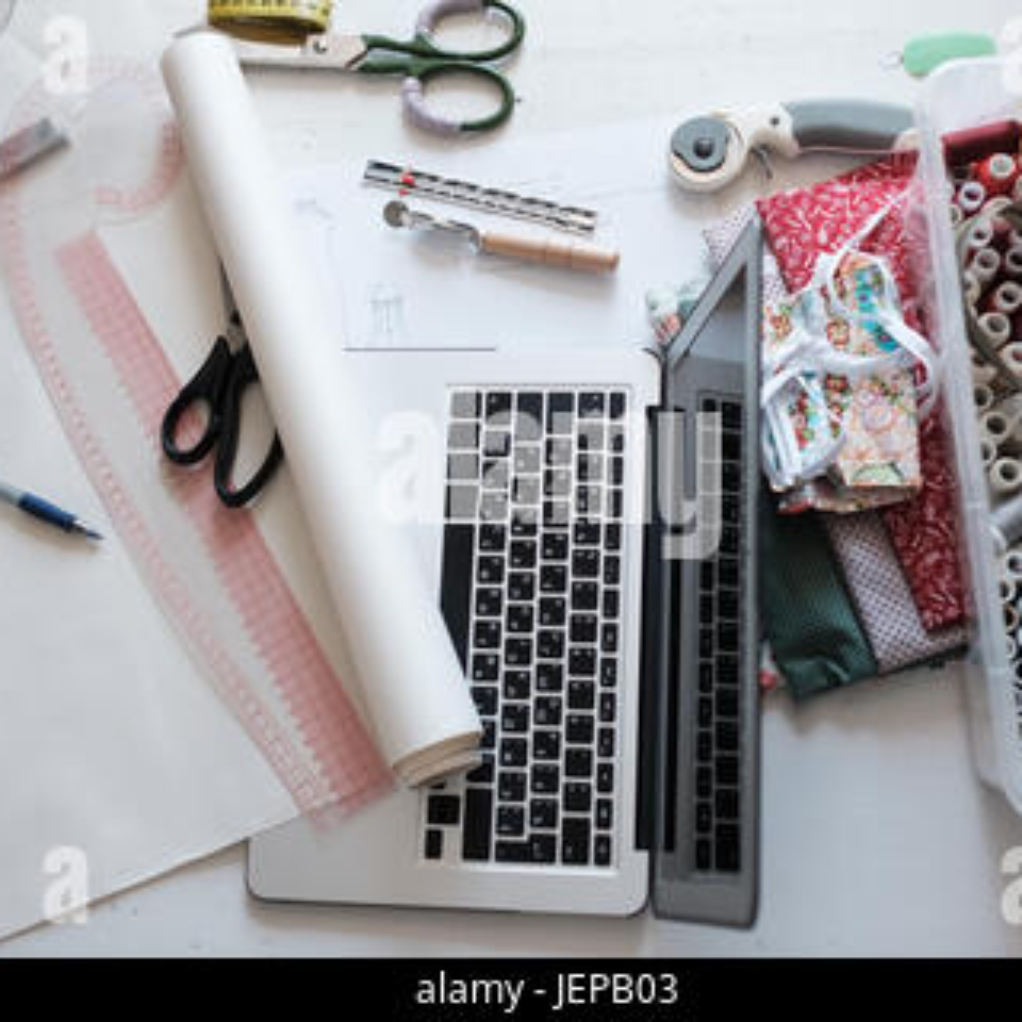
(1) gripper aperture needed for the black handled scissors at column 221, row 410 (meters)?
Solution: roughly 0.069 meters
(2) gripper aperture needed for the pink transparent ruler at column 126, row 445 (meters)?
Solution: roughly 0.115 meters
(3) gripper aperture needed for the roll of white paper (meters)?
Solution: roughly 0.046 meters
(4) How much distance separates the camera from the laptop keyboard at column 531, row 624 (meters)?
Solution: It's about 1.140 meters away.
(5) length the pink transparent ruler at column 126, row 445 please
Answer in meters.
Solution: My estimate is 0.461 meters.
